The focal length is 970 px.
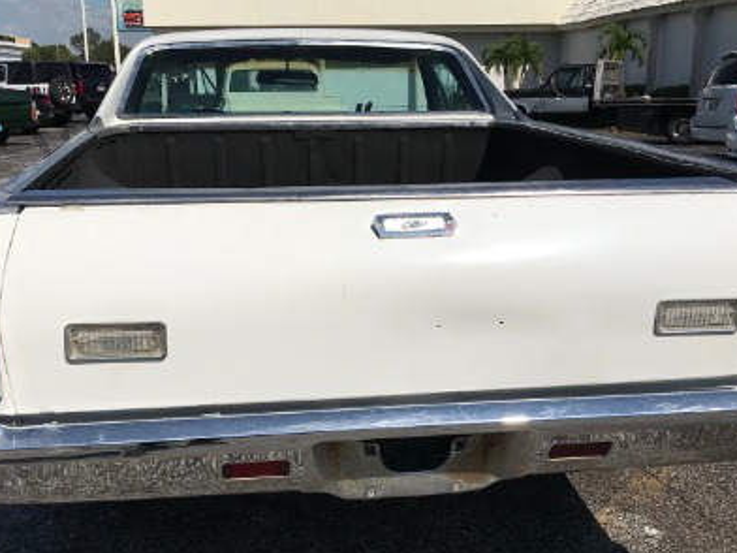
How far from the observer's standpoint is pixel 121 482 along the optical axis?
245 centimetres

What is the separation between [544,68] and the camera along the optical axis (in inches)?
1798

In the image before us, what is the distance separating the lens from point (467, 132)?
4.52 meters

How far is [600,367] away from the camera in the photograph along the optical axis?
103 inches

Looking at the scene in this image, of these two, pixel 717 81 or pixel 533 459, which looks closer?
pixel 533 459

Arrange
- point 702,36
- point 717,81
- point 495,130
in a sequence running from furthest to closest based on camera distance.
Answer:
1. point 702,36
2. point 717,81
3. point 495,130

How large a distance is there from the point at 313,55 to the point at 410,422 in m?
3.10

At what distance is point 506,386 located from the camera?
8.51ft

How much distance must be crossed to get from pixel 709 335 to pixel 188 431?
1.41 meters

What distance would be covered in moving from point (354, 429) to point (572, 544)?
4.22 feet

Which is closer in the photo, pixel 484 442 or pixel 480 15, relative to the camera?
pixel 484 442

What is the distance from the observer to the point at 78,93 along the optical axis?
28.6 m

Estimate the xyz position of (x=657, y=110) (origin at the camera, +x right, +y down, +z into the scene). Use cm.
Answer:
(591, -339, 2017)

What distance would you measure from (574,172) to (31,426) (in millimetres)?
2390

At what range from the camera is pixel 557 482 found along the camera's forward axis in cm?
385

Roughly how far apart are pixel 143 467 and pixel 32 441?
0.28 m

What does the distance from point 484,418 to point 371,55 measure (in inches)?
124

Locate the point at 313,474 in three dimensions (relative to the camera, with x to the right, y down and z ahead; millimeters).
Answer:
(-146, 523, 2532)

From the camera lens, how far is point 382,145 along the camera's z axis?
439 centimetres

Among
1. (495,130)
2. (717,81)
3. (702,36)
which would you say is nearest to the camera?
(495,130)

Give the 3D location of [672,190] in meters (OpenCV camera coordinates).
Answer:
(0.81, -0.23, 2.62)

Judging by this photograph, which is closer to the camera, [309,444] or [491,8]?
[309,444]

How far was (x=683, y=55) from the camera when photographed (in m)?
32.3
